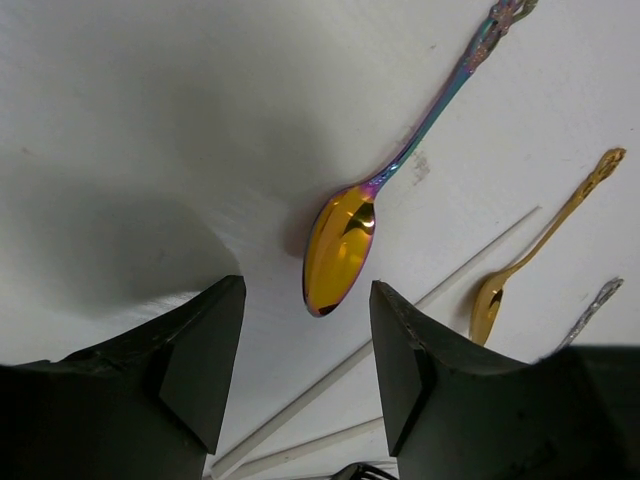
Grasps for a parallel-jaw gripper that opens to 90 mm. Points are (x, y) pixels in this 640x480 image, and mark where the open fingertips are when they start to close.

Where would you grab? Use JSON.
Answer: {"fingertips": [[267, 241], [368, 265]]}

